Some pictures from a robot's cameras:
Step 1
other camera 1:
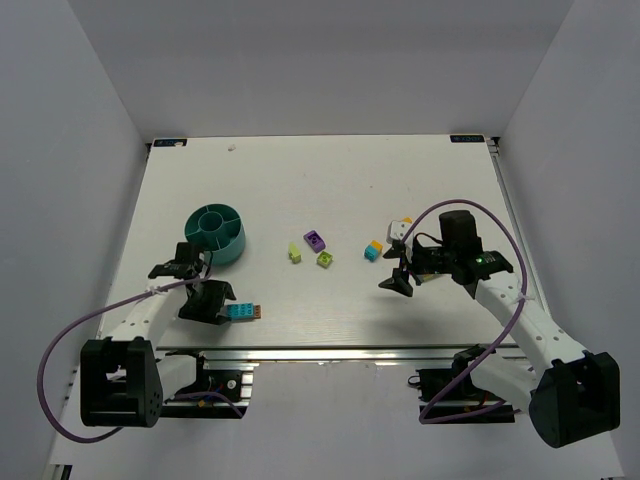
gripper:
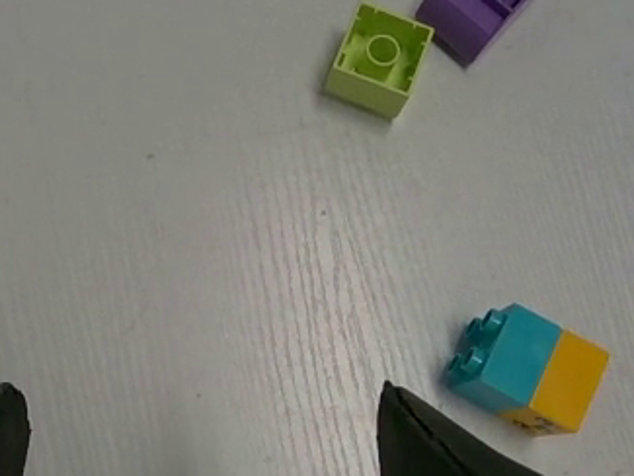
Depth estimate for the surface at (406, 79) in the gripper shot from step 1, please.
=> ~31.5 cm
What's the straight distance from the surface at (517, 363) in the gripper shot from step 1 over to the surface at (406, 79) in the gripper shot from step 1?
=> ~12.0 cm
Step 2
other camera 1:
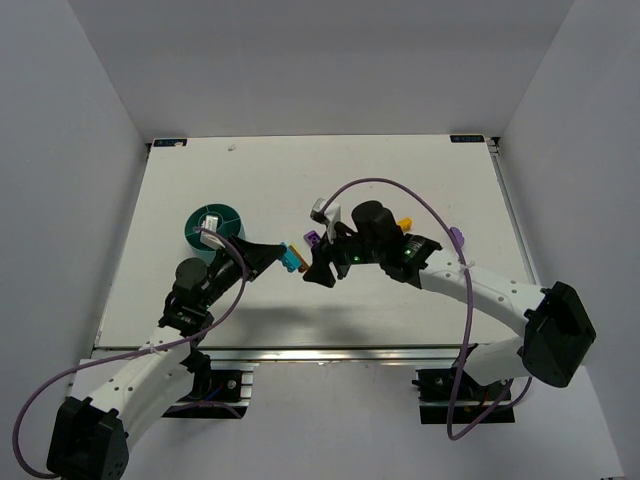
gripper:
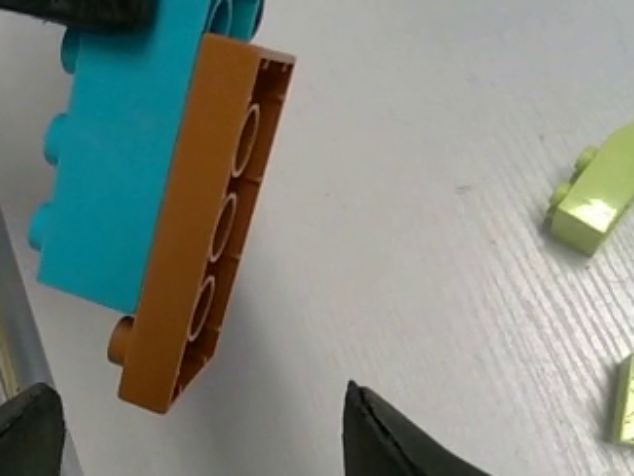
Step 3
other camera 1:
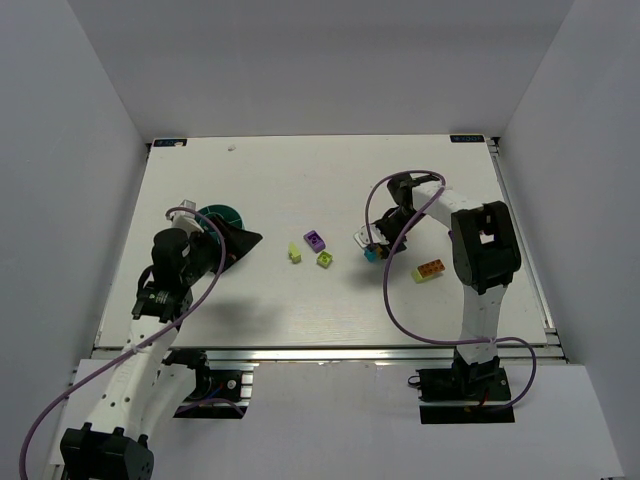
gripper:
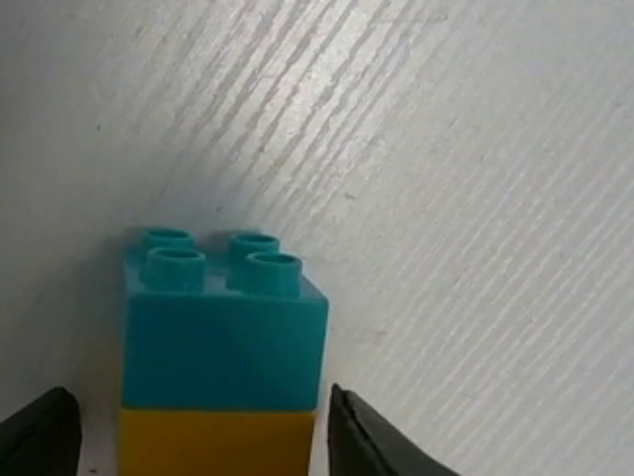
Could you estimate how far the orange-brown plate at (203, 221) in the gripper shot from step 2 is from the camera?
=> ~11.9 cm
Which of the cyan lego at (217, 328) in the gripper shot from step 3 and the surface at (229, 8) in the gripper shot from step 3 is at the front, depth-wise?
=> the cyan lego at (217, 328) in the gripper shot from step 3
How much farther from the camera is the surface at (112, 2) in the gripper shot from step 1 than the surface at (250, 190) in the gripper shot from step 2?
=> 17.9 cm
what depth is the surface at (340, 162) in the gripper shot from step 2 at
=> ~34.2 cm
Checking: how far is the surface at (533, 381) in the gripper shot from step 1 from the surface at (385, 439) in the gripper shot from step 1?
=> ~14.0 cm
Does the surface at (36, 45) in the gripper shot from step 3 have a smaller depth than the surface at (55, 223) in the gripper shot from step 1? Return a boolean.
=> true
